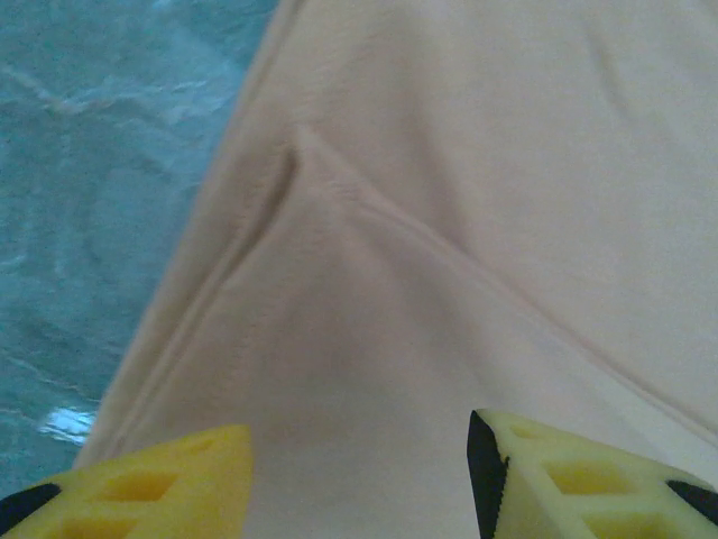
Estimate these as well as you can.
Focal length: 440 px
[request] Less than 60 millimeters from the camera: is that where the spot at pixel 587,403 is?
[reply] no
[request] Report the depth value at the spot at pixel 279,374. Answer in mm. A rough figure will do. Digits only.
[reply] 113
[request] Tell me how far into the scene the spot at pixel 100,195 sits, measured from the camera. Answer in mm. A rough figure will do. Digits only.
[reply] 100
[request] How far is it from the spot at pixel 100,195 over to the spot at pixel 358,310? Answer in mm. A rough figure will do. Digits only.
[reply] 67
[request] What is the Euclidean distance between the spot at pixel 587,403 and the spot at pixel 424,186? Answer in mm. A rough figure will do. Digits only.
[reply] 83
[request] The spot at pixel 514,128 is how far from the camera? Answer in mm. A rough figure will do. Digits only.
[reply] 118
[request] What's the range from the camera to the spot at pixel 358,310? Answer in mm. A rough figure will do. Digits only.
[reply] 115
